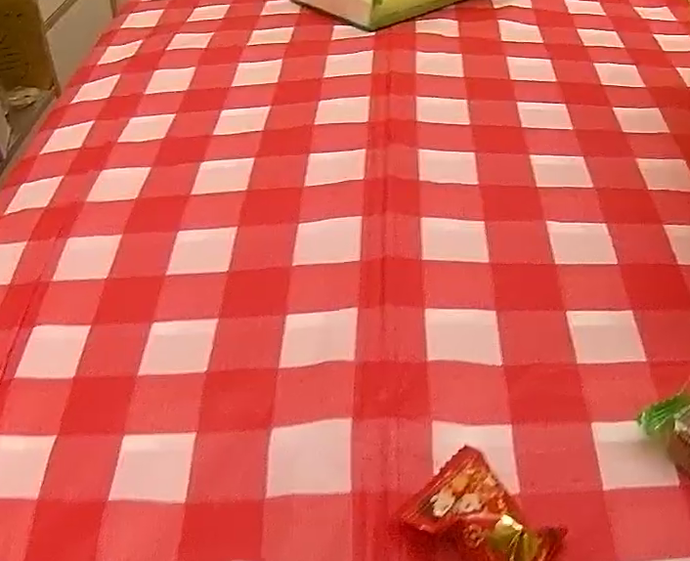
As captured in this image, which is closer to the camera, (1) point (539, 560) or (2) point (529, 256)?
(1) point (539, 560)

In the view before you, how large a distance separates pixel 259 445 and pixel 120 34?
0.386 metres

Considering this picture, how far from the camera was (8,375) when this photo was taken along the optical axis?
277mm

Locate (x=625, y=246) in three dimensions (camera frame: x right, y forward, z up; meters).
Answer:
(0.122, 0.305, 0.017)

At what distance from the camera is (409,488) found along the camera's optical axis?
0.735 feet

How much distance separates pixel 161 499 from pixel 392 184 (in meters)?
0.181

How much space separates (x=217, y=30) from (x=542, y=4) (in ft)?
0.766

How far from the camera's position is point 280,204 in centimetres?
33.9

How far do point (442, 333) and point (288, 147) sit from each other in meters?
0.149

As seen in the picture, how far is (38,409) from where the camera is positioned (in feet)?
0.863

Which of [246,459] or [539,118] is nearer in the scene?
[246,459]

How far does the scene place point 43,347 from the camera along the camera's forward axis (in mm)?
286

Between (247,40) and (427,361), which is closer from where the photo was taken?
(427,361)

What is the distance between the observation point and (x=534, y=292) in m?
0.288

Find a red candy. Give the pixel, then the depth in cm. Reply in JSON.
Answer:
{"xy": [483, 530], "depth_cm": 19.5}

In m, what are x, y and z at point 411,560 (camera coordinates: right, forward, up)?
(0.019, 0.207, -0.084)

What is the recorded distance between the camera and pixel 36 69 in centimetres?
110.2

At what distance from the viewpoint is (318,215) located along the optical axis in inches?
12.98
